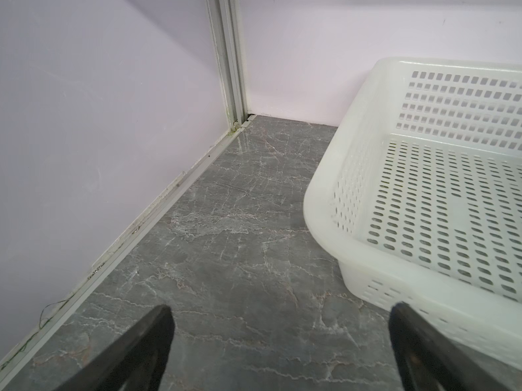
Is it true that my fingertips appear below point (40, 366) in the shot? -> no
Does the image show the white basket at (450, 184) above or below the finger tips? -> above
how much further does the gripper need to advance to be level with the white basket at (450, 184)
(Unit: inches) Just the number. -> 7.6
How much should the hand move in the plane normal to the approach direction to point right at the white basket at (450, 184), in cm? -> right by 22.2, then down by 3.1
